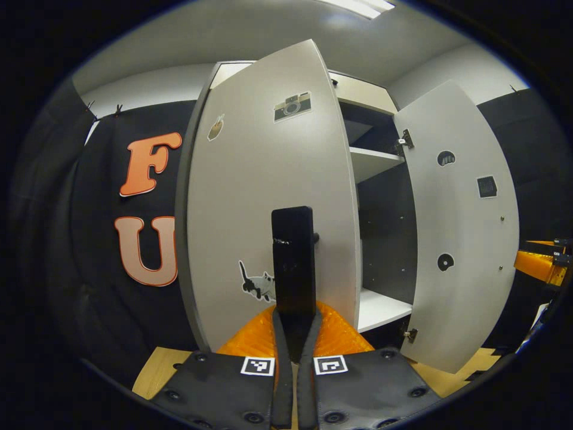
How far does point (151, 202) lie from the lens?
181 millimetres

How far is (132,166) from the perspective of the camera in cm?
17.5

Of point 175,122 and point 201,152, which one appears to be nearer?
point 201,152

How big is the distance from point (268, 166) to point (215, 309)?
15.6 centimetres

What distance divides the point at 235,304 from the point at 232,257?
2.16 inches

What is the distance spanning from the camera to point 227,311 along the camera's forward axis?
0.15m

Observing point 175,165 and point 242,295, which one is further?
point 175,165

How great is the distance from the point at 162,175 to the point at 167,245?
0.317 feet

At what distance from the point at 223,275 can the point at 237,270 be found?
0.02 meters

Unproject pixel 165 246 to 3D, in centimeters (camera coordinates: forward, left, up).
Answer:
(17.9, 13.5, -3.9)

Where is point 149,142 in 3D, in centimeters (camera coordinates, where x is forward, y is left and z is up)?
(18.8, 18.3, 11.0)

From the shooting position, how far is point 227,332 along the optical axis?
0.15 metres

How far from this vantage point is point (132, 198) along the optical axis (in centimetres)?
17.0

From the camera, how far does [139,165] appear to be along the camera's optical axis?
0.18 meters

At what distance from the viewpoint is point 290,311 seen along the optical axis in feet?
0.36

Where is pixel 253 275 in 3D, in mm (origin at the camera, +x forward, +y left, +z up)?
(137, 25, -52)

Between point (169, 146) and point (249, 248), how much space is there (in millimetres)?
192

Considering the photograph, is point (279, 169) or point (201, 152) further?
point (201, 152)

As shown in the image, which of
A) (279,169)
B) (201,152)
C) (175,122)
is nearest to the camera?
(279,169)

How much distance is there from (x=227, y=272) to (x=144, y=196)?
0.14 m

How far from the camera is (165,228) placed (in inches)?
7.20

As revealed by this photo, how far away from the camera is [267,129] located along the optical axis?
0.15 metres

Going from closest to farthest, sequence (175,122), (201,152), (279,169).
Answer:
(279,169) → (201,152) → (175,122)
